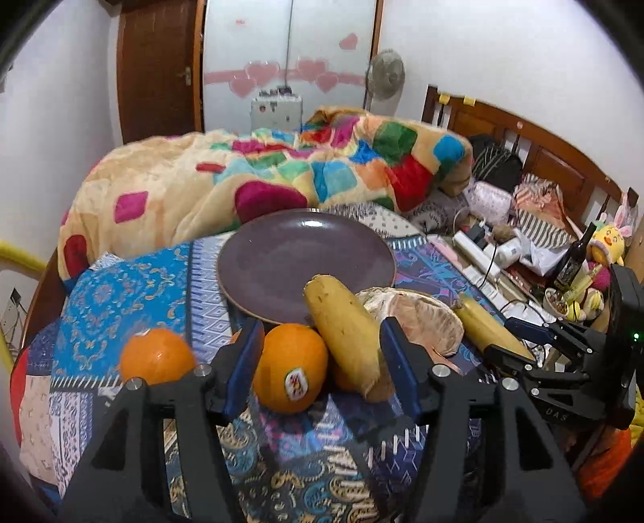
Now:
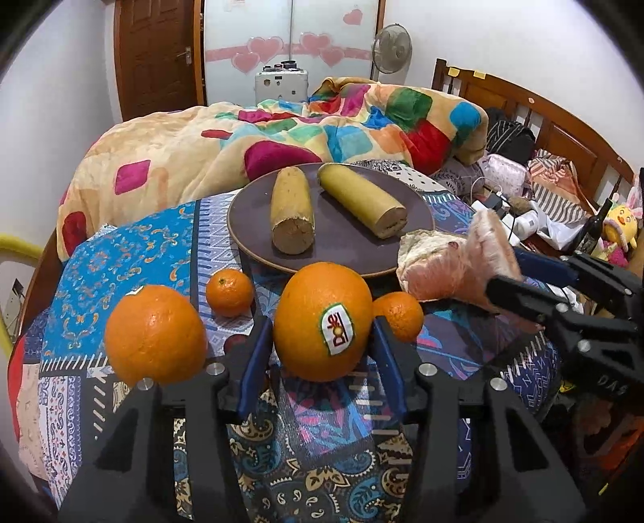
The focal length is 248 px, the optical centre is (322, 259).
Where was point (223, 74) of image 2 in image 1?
[221, 97]
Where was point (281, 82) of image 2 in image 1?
[276, 109]
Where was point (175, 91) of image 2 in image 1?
[174, 111]
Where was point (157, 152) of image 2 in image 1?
[155, 184]
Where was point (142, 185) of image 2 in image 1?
[140, 216]
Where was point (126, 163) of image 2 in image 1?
[126, 193]
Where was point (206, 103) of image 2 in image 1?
[203, 128]
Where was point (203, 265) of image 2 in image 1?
[196, 306]
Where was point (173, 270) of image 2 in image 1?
[170, 309]
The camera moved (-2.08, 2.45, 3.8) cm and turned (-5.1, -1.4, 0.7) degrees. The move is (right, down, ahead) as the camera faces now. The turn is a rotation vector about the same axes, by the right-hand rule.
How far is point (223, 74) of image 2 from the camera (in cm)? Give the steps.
In image 1: (221, 97)
Lens distortion: too large to triangulate
Depth by eye ≈ 139.2 cm
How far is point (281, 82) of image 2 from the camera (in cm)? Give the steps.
In image 1: (276, 109)
Lens distortion: too large to triangulate
Depth by eye ≈ 131.8 cm
